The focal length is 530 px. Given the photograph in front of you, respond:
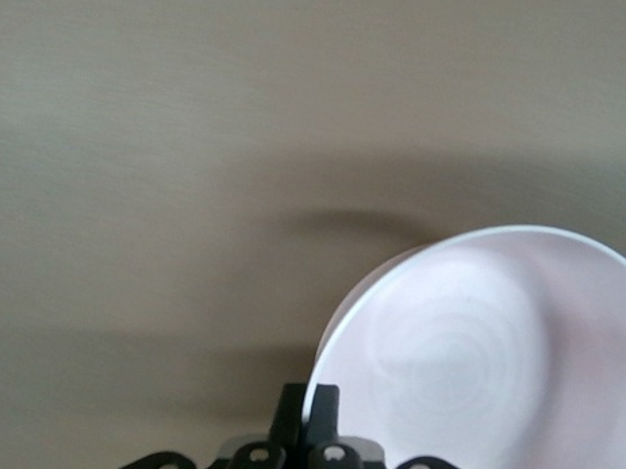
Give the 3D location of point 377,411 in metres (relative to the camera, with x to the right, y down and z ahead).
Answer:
(0.022, 0.061, 0.178)

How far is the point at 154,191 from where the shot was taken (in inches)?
7.93

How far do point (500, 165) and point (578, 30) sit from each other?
0.059 m

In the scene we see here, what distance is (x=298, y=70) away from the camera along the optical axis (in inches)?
7.71

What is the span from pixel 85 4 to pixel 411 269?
14.9 centimetres

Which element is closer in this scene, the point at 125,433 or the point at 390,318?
the point at 390,318

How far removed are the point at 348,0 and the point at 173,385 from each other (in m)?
0.163

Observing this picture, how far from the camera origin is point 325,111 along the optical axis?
19.8 centimetres

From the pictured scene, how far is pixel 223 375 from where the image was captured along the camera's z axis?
0.695 feet

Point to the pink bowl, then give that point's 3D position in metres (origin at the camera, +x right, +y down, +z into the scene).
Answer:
[514, 381], at (0.070, 0.052, 0.179)

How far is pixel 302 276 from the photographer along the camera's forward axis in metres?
0.206

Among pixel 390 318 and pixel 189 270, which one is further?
pixel 189 270

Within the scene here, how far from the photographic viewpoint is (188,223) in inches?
7.99

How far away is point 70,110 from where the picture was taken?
0.197m

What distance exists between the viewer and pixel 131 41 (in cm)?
19.4

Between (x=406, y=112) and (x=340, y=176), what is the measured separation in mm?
35

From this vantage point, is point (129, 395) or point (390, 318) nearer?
point (390, 318)

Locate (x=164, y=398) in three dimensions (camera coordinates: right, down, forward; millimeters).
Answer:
(-59, 66, 213)
